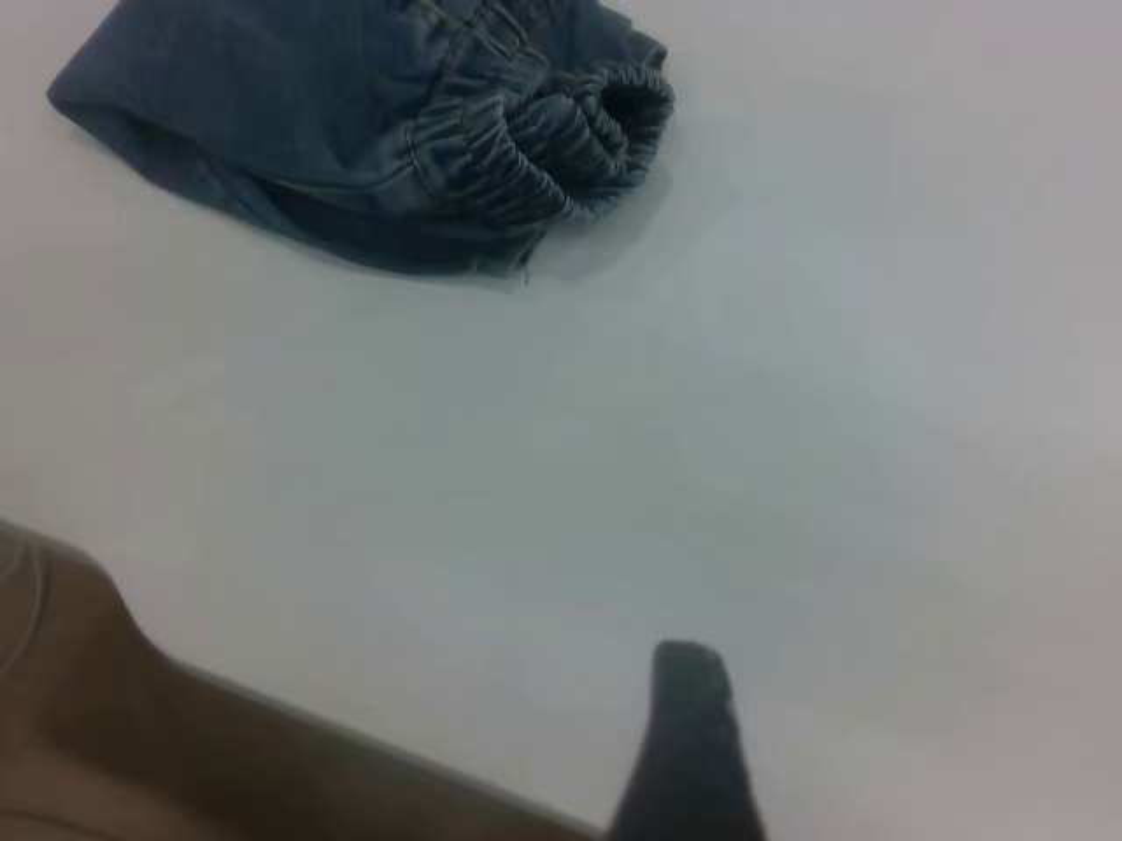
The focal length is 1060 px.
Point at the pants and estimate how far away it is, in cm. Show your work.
Pixel: (298, 125)
Opposite edges: (95, 137), (660, 137)
Size in pixels = 660 - 95 = 565 px
Real size ≈ 27.9 cm
Depth = focal length * real size / size in pixels = 1060 * 27.9 / 565 = 52.3 cm
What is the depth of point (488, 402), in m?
0.470
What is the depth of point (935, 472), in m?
0.457
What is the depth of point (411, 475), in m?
0.453
